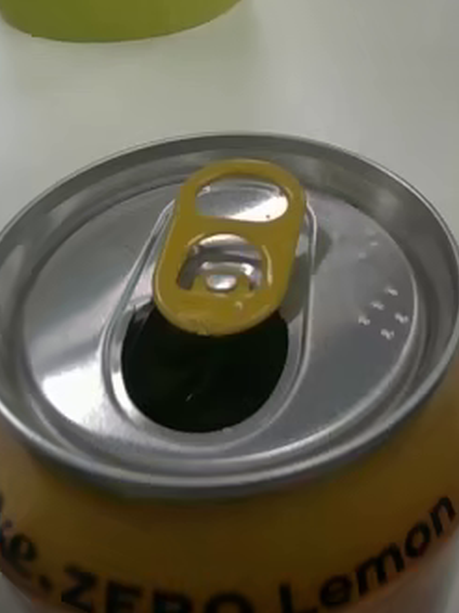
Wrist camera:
### camera to point x=142, y=311 distance pls
[cm] Round it.
About 8 centimeters

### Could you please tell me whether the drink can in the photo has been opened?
Yes, the drink can has been opened.

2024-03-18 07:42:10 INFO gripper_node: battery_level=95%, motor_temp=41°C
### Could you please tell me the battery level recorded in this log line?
The recorded battery level is 95%.

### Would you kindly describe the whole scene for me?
A drink can with a silver top, a yellow pull tab and an orange-gold body is seen close up from above. The words "ZERO Lemon" can be read on its side. It is on a pale surface, and part of a light green object shows at the top left.

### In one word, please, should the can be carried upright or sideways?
Upright

### Camera-to-point x=342, y=389 range, in cm? Round it.
About 7 centimeters

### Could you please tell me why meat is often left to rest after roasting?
Resting helps the meat keep more of its juices when it is carved.

### Which lies at the greater depth: point x=114, y=201 or the can seen at x=227, y=441?
Point x=114, y=201

